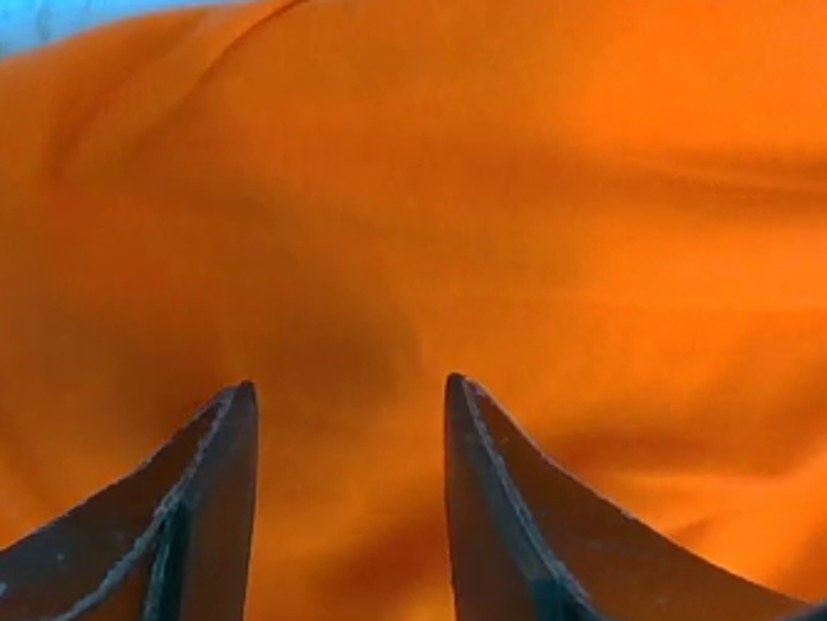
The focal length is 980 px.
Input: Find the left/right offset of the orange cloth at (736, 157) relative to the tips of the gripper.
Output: 6 cm right
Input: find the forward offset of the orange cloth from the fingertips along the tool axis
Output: 3 cm
